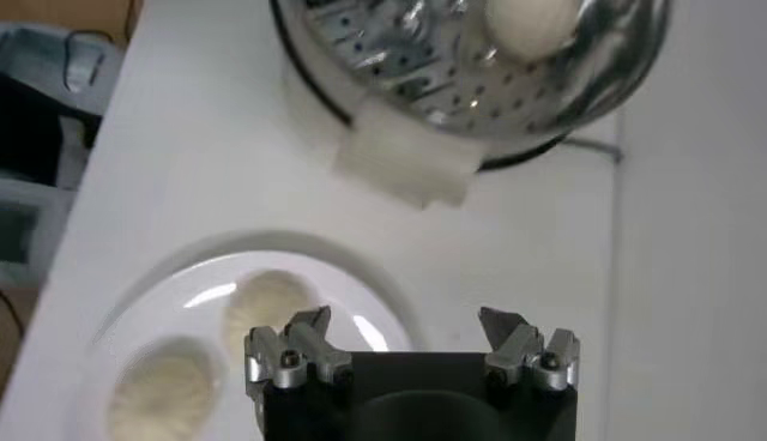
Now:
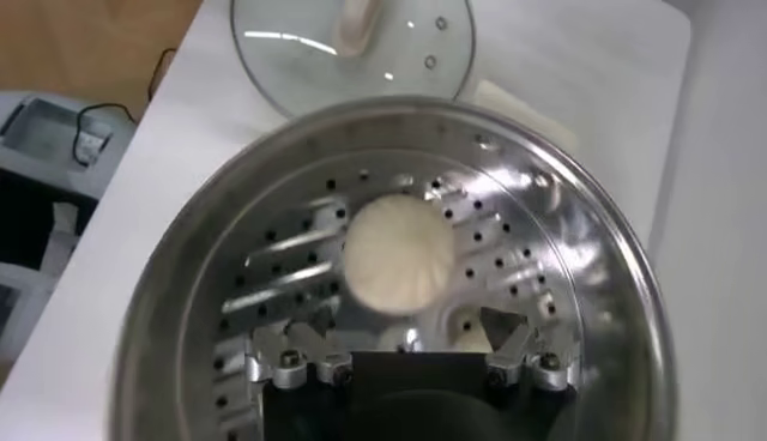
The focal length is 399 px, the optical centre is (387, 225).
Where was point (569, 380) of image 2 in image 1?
on the gripper
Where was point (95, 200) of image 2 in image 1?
[98, 116]
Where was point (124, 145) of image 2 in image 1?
[117, 65]
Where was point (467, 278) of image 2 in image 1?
out of view
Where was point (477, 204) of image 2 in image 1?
out of view
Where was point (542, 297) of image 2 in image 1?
out of view
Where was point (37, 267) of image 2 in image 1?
[53, 183]
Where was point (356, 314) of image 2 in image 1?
out of view
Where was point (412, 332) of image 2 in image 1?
out of view
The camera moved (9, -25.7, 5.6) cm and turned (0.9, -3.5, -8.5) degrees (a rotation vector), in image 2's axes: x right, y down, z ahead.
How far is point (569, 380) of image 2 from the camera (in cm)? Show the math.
In image 1: it moves with the camera, so can't triangulate
Depth by eye ≈ 14.7 cm
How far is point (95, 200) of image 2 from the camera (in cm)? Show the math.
In image 1: (98, 116)
Lens distortion: small
Without the rotation = (98, 116) rotated by (-0.9, 3.5, 8.5) degrees = (152, 89)
Parallax in y = 89 − 200 = -111 px
Pixels from centre = 89 − 225 = -136 px
Depth = (focal length × move down − pixels from centre × move ahead) ÷ parallax = (399 × (-25.7) − (-136) × 5.6) ÷ (-111) = (-10254.3 − (-761.6)) ÷ (-111) = -9492.7 ÷ (-111) = 85.5 cm
